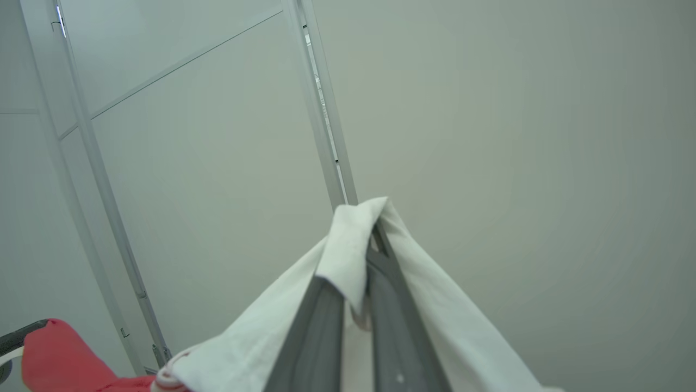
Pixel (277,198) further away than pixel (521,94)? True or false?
True.

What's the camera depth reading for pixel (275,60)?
~555 mm.

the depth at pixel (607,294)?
~454 mm.

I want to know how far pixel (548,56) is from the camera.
~415 mm.

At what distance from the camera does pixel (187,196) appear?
~698 mm.

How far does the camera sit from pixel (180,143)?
~674 mm.

